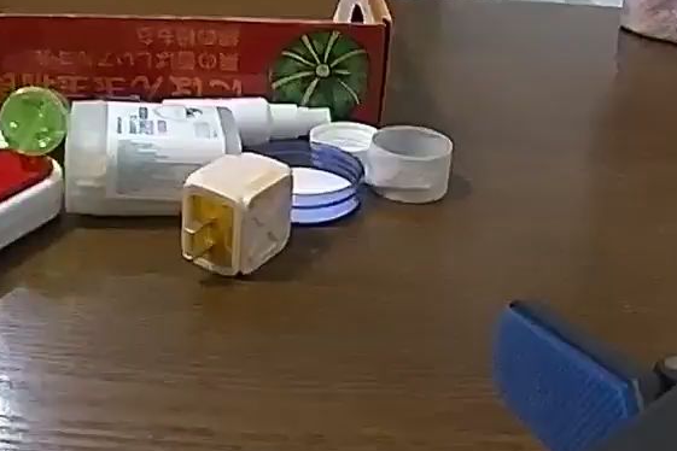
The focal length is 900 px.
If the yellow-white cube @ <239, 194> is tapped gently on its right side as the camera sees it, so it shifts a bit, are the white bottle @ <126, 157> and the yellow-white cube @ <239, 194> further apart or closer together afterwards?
closer together
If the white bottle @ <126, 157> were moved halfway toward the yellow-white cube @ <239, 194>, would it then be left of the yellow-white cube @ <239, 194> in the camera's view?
yes
